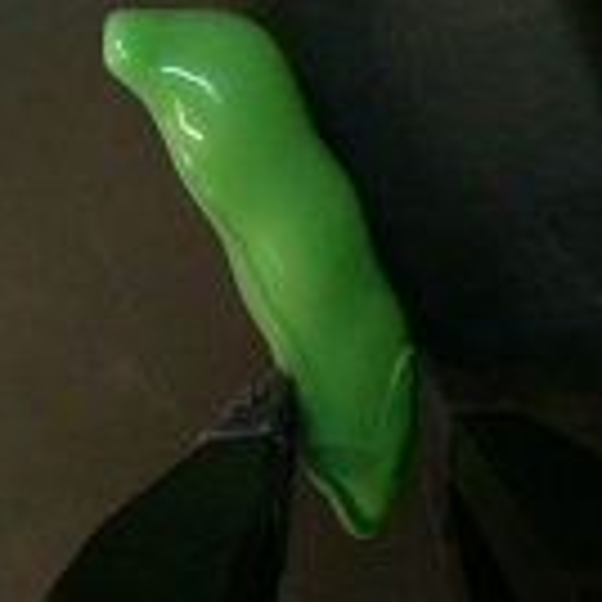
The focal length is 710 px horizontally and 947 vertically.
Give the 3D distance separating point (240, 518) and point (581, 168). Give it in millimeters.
76
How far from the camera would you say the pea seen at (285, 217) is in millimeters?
121
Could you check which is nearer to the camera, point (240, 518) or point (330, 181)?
point (240, 518)
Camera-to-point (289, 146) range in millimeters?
121
